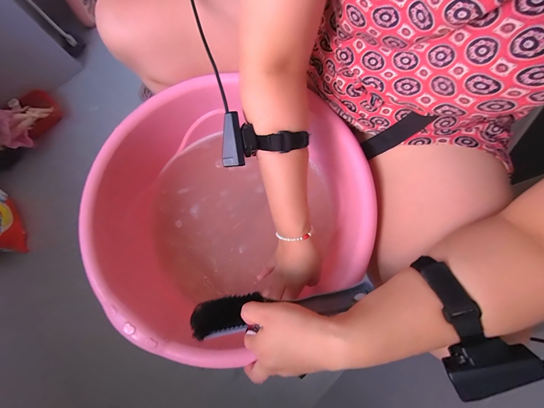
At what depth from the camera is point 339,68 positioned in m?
0.347

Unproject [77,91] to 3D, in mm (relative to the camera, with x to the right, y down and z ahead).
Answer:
(-817, -470, 1039)

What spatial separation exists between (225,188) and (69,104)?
97.0 centimetres

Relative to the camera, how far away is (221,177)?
52.6 cm

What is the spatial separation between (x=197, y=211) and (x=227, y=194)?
69 mm

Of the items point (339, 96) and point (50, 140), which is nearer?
point (339, 96)

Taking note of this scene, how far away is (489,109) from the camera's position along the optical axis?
24.8cm

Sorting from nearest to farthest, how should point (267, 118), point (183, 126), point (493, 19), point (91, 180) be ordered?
point (493, 19)
point (267, 118)
point (91, 180)
point (183, 126)

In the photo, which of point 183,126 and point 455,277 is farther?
point 183,126

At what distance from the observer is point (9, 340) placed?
2.515 feet

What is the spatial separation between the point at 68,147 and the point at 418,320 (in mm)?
1401

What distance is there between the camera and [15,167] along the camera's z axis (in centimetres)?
94.2

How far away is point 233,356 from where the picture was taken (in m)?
0.337

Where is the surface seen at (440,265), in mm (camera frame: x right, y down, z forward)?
(160, 59, 234)

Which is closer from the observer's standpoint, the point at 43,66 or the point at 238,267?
the point at 238,267

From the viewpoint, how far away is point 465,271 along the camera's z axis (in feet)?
0.732

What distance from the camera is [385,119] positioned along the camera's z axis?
35.7cm

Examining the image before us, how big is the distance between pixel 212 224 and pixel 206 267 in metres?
0.085

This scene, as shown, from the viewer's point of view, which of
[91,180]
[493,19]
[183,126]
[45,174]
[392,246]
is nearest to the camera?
[493,19]

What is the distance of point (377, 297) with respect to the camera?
0.826 ft

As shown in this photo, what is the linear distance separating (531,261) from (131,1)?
585 millimetres

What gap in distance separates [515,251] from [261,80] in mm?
295

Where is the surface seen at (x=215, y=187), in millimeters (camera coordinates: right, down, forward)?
(-120, -35, 522)
